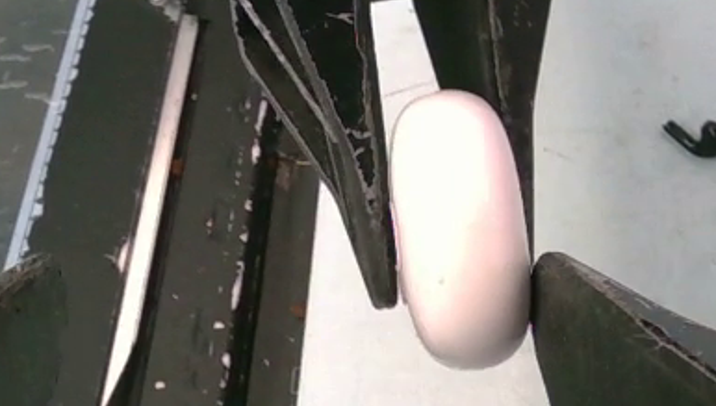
Check whether the spot at column 36, row 95 lies at a greater depth than the spot at column 179, row 353.
=> Yes.
Work out how far the spot at column 325, row 21 is from the camera's viewpoint.
=> 14.8cm.
Identify the one closer to the camera: the spot at column 485, row 303 or the spot at column 668, row 171.
=> The spot at column 485, row 303.
Which is nearer in depth, the spot at column 52, row 75 or the spot at column 329, row 243?
=> The spot at column 329, row 243.
Estimate the true distance between the spot at column 485, row 303 and the spot at column 36, row 95.
=> 38.2cm.
